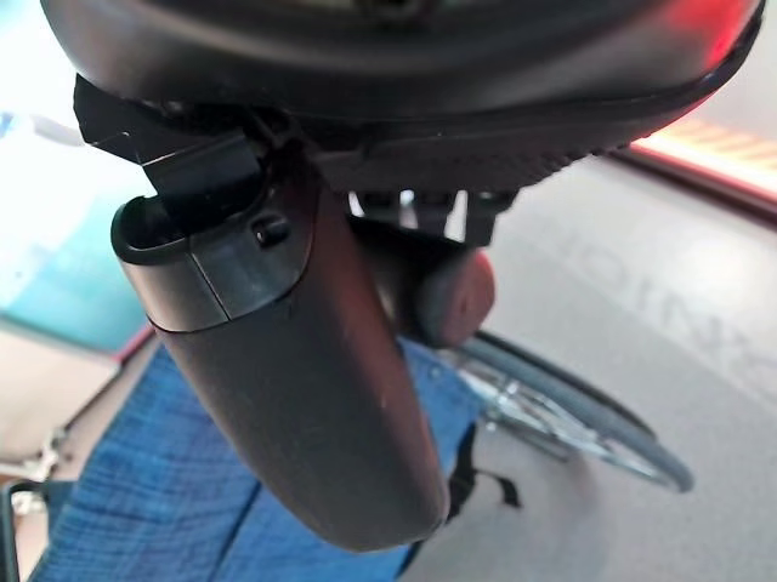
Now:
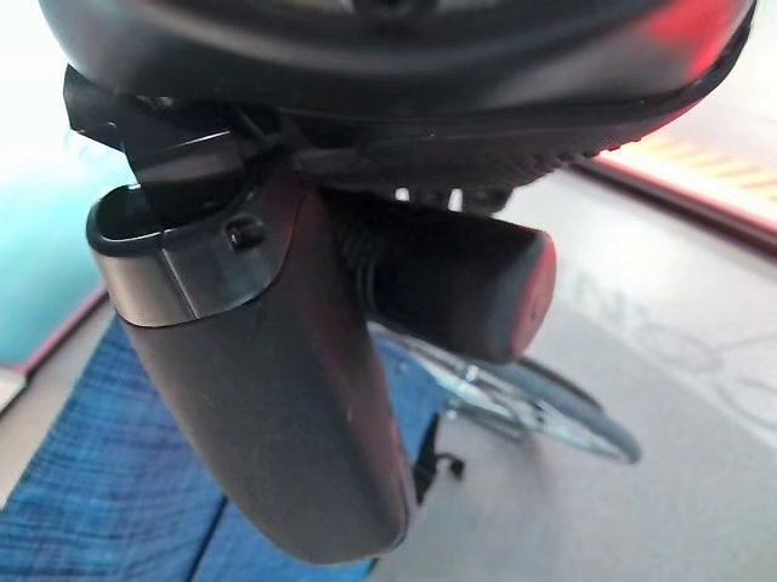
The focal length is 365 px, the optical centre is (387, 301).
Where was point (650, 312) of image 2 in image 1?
[715, 326]
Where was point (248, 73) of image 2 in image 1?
on the gripper
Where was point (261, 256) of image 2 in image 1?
moved
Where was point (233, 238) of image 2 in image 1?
moved
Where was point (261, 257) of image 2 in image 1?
moved
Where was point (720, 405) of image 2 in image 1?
out of view
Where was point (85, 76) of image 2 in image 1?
on the gripper
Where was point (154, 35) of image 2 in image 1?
on the gripper
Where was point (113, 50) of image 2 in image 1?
on the gripper
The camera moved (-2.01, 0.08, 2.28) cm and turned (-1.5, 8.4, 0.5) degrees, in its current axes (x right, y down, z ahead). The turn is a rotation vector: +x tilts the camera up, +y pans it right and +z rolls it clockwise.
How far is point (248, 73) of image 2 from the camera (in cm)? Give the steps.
In image 1: it moves with the camera, so can't triangulate
Depth by eye ~ 4.5 cm
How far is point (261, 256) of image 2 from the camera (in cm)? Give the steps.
In image 1: it moved, so can't triangulate
Depth by eye ~ 5.7 cm
